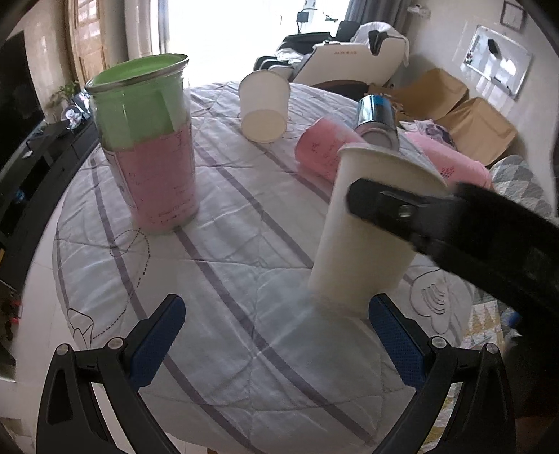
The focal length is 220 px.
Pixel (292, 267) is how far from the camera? The depth is 16.9 cm.
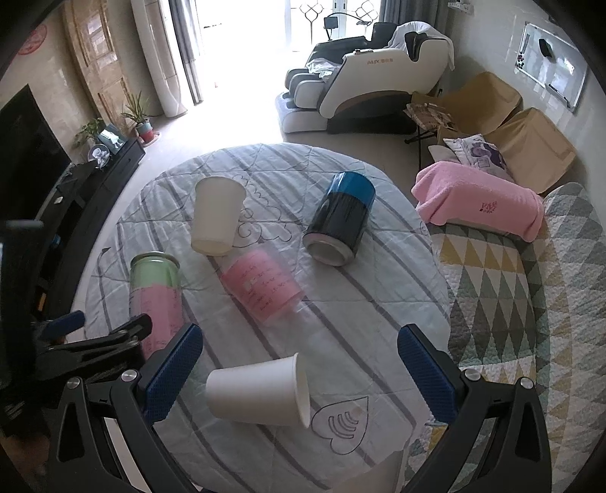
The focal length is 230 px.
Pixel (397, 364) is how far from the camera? The depth is 22.6 cm.
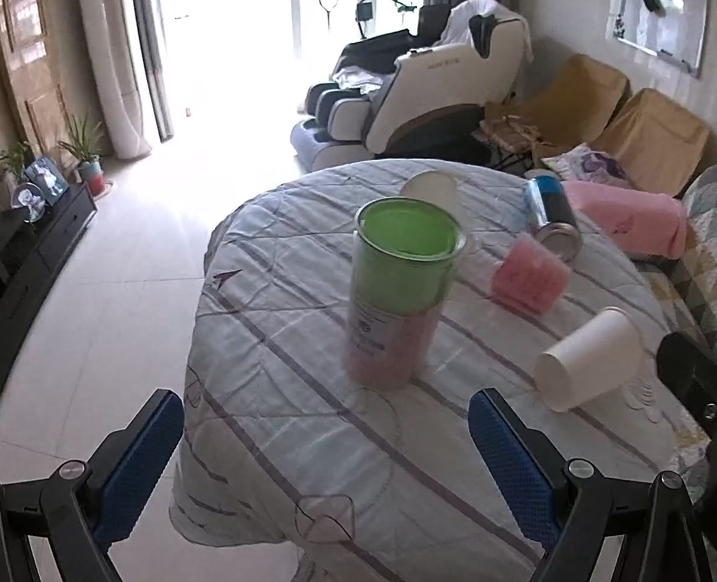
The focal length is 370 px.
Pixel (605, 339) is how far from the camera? The depth is 24.8 cm.
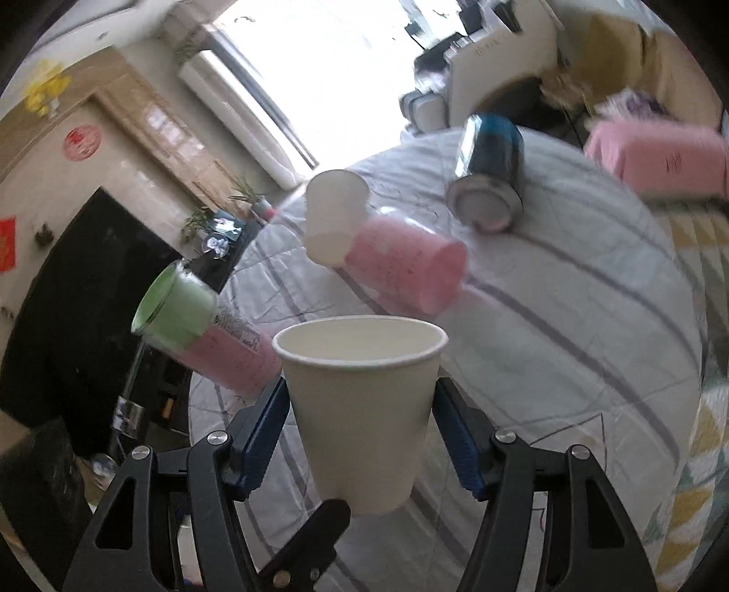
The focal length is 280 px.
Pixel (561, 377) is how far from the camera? The depth is 12.9 cm.
